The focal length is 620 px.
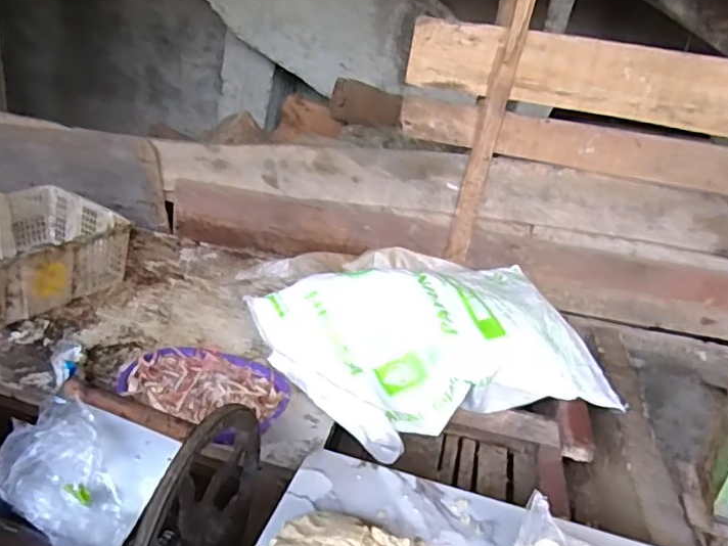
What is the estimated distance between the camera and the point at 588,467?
137.5 centimetres

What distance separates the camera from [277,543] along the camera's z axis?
2.018ft

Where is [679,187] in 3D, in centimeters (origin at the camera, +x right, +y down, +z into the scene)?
(78.0, -21.2, 156.9)

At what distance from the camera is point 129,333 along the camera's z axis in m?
1.341

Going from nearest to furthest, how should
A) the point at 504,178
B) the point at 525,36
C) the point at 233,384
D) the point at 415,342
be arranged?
the point at 233,384
the point at 415,342
the point at 525,36
the point at 504,178

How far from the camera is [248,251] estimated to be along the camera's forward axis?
1.811 m

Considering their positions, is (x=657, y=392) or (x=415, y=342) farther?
(x=657, y=392)

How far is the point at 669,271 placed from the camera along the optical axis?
167.3 centimetres

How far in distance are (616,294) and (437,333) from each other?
77.6cm

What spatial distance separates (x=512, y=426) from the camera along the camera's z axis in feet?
4.266

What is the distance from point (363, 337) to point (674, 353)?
3.147 feet

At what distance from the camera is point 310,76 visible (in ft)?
8.706

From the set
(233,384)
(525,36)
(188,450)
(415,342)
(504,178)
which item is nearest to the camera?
(188,450)

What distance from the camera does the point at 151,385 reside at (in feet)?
3.551

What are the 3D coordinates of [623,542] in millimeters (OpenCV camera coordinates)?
(294, 307, 719)

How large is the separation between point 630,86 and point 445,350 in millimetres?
834

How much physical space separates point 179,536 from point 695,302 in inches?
59.80

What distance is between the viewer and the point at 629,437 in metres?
1.242

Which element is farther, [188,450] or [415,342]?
[415,342]

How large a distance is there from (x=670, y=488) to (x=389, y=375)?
1.739 feet

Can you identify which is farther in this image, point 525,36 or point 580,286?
point 580,286

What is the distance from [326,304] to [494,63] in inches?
29.12

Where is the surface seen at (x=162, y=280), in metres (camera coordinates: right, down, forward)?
(-0.523, 0.020, 1.570)
